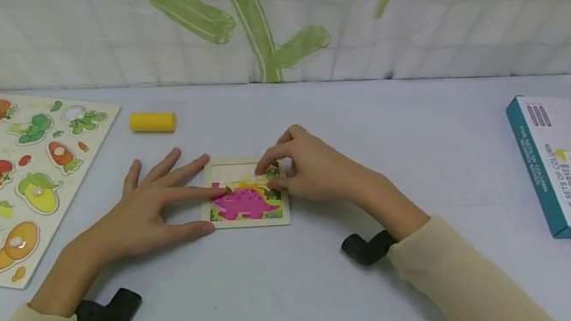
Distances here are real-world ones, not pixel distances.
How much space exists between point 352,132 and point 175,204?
0.271 m

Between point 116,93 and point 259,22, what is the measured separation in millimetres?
265

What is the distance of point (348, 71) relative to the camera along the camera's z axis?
629mm

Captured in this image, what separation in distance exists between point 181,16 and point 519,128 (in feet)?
1.597

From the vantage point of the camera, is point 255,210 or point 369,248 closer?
point 369,248

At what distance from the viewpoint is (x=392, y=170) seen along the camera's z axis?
1.973ft

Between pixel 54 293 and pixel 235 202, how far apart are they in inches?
8.54

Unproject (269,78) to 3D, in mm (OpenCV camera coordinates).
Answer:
(-25, -145, 635)

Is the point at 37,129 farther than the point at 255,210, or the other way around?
the point at 37,129

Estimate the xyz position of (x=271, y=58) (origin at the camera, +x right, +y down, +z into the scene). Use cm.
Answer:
(-2.1, -17.0, 59.7)

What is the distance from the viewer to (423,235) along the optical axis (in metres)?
0.405

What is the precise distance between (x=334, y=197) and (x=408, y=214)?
79 millimetres

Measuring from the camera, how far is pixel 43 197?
1.683 ft

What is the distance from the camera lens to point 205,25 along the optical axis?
511 mm

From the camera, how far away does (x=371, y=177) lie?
445 mm

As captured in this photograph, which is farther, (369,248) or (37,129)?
(37,129)

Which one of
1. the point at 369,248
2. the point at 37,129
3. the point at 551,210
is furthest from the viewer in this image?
the point at 37,129

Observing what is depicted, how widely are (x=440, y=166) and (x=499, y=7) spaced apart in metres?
0.249

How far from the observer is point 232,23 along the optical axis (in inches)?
20.67

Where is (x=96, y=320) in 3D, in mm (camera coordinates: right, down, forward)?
(-187, 176, 413)

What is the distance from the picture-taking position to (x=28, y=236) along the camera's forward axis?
1.586 ft

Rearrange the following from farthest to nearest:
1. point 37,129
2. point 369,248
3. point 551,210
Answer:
point 37,129 → point 551,210 → point 369,248

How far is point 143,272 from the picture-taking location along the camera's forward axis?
465 millimetres
